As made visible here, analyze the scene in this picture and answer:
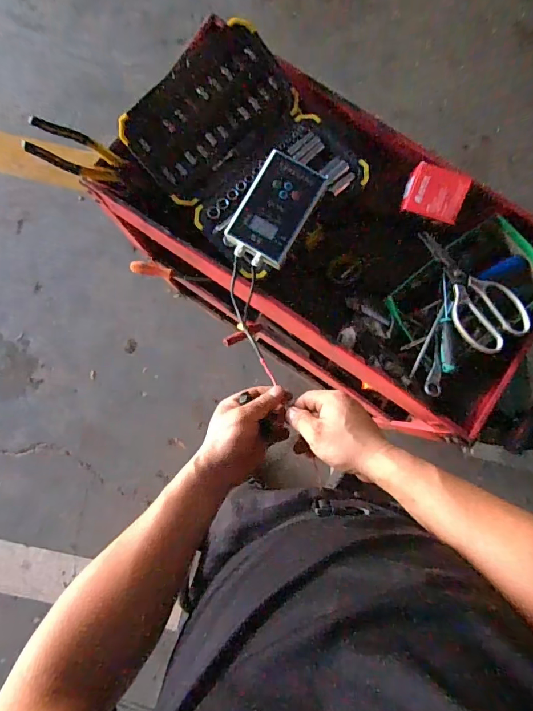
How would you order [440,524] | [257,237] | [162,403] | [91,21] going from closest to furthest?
[440,524] → [257,237] → [162,403] → [91,21]

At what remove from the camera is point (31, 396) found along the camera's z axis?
4.346ft

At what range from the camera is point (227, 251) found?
0.64 metres

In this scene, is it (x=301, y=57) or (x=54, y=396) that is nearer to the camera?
(x=54, y=396)

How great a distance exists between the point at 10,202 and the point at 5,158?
14.0cm

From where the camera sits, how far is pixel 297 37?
4.814 ft

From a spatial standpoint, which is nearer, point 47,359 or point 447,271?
point 447,271

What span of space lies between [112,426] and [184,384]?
266mm

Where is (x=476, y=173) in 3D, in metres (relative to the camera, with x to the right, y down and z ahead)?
(0.760, -0.659, 1.506)

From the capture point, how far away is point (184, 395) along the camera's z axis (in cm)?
131.8

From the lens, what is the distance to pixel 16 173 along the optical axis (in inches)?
54.40

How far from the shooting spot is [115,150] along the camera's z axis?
2.043ft

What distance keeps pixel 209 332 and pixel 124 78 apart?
96.4 cm

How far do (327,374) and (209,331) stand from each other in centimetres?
53.7

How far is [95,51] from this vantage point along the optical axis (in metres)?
1.46

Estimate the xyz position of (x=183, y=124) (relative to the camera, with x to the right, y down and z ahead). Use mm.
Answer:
(-124, -347, 622)

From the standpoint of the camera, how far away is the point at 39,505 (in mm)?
1288

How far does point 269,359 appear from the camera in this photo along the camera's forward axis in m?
1.33

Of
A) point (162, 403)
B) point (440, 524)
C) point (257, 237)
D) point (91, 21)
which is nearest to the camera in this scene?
point (440, 524)

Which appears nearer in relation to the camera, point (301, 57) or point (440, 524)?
point (440, 524)

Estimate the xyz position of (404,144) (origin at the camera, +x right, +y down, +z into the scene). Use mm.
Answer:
(213, -325, 640)

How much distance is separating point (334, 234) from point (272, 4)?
1242 mm

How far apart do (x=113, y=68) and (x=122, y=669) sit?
1740 millimetres
